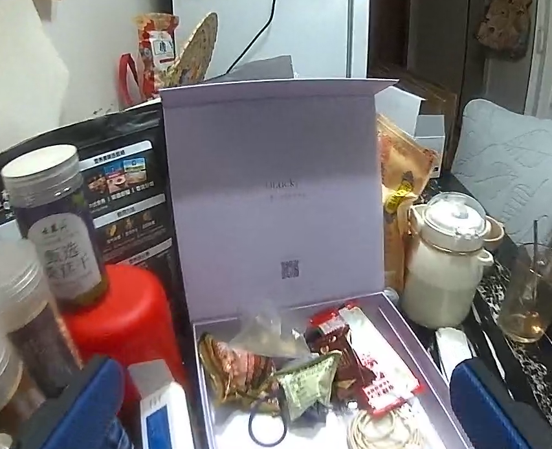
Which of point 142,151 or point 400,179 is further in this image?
point 400,179

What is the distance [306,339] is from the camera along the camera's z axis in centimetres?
43.3

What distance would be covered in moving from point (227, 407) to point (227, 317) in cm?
9.5

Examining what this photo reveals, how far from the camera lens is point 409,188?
41.9 centimetres

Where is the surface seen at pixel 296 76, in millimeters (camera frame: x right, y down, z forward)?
(53, -391, 998)

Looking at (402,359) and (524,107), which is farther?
(524,107)

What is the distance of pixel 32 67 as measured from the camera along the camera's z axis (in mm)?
414

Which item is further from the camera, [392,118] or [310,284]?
[392,118]

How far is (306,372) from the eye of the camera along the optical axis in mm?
358

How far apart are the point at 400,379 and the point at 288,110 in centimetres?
29.0

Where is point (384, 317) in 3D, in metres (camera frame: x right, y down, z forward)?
(0.126, 0.106, 0.440)

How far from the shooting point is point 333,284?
0.431 m

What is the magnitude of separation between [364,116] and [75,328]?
344 millimetres

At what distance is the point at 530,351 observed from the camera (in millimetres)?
417

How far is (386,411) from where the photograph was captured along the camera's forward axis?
0.334 m

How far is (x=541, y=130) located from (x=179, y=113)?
72.7 cm

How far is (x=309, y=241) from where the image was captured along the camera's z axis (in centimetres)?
41.6

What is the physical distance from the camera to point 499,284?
0.539m

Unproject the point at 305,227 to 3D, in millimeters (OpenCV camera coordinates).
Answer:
(31, 3, 413)

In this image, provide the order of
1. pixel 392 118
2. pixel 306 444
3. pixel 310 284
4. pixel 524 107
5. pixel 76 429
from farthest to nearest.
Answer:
1. pixel 524 107
2. pixel 392 118
3. pixel 310 284
4. pixel 306 444
5. pixel 76 429

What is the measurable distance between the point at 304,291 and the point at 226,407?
0.149 metres

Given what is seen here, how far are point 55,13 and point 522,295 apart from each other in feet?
2.527

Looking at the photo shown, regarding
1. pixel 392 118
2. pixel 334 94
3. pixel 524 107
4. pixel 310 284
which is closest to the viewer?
pixel 334 94
